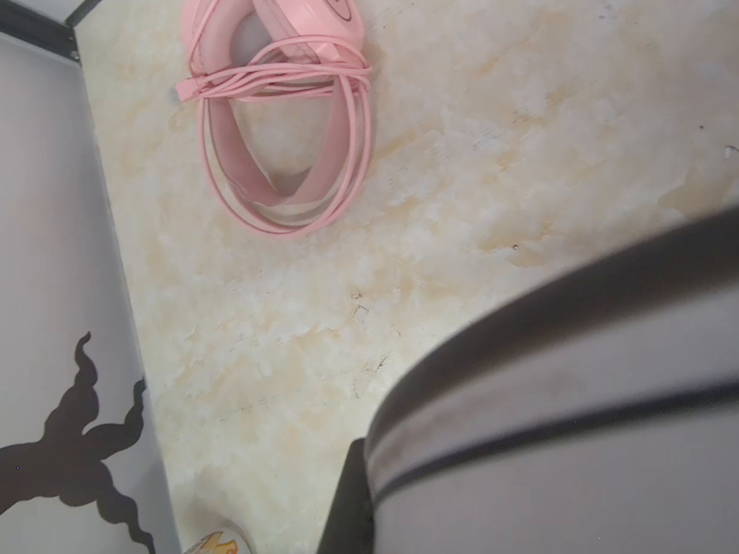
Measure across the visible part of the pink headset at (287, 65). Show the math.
Real span ≈ 15.8 cm
Opposite edges: (187, 58), (369, 72)
Span in pixels = √((369 − 187)² + (72 − 58)²) = 183 px
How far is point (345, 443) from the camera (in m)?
0.36
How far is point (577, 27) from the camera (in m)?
0.30
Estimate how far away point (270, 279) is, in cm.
40.1
